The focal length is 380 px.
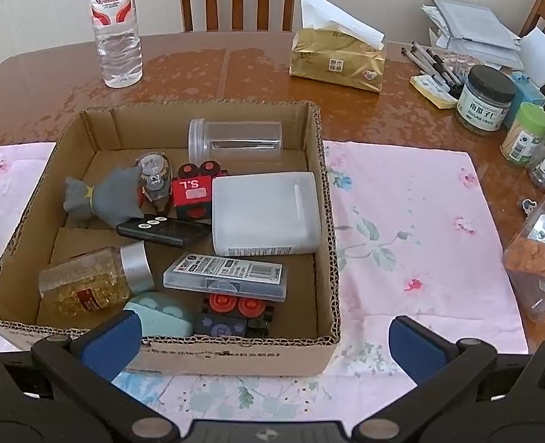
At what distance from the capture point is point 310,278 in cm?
30.9

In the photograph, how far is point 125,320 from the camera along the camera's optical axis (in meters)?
0.12

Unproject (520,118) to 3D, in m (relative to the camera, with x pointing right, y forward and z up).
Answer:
(0.312, 0.399, 0.130)

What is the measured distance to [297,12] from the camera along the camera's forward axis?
113.1 centimetres

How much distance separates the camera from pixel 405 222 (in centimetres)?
37.0

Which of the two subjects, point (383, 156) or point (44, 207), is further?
point (383, 156)

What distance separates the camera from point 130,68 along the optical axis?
0.49 meters

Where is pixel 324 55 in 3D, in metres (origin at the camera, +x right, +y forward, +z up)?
(0.070, 0.481, 0.223)

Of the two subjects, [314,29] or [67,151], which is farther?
[314,29]

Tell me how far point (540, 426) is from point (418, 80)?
0.56 meters

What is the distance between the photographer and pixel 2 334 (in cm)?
21.8

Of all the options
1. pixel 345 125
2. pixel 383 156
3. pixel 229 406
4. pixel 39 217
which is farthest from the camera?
pixel 345 125

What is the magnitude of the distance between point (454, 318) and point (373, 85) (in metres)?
0.33

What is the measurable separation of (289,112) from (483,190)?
243mm

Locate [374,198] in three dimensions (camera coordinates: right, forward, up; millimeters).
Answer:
(105, 387, 24)

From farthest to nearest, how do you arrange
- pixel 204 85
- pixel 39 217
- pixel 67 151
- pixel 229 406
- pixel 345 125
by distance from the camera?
pixel 204 85 → pixel 345 125 → pixel 67 151 → pixel 39 217 → pixel 229 406

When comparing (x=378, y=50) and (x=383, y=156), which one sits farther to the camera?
(x=378, y=50)

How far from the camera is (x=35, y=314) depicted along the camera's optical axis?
0.28 meters

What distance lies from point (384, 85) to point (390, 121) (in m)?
0.09

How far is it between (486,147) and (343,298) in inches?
12.30

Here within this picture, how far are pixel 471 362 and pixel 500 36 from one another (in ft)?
4.05

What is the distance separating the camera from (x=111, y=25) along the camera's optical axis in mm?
422

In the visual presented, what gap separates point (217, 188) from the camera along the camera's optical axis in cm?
30.1
